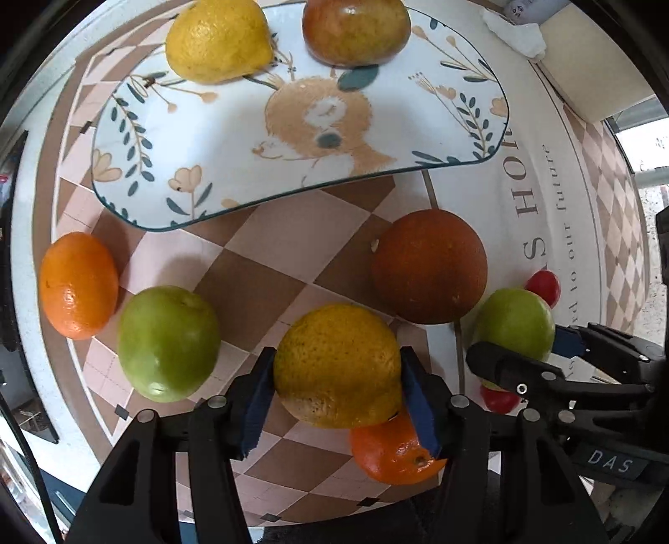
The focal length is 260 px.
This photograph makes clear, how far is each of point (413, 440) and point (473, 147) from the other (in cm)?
15.9

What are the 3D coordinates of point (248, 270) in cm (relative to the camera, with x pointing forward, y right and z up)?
(12.9, -4.6, 0.8)

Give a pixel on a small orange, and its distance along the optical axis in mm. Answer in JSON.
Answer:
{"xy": [393, 451], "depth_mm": 100}

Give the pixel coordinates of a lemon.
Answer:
(218, 40)

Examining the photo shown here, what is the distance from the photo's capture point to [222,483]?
0.041 meters

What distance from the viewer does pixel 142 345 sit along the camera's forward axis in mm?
81

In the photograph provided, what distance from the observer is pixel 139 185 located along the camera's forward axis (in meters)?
0.104

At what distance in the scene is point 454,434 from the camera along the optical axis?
62mm

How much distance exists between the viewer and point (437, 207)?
5.50 inches

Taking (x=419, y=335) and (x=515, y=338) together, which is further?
(x=419, y=335)

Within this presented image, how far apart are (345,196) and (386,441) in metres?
0.126

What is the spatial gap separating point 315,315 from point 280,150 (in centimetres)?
8.7

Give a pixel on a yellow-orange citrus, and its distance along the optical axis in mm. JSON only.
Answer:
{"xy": [334, 356], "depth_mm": 89}

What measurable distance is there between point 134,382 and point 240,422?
6.4 cm

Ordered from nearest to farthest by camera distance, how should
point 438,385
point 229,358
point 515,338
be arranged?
point 438,385 → point 515,338 → point 229,358

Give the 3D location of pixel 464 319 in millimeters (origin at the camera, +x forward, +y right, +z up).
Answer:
(146, 80, -22)

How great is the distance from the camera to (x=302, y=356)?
0.090 metres

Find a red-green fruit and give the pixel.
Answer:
[356, 31]

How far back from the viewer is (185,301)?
0.319ft

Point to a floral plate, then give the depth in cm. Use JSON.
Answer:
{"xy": [208, 167], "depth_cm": 11.5}

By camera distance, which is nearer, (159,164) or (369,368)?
(369,368)

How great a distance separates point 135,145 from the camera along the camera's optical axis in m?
0.104
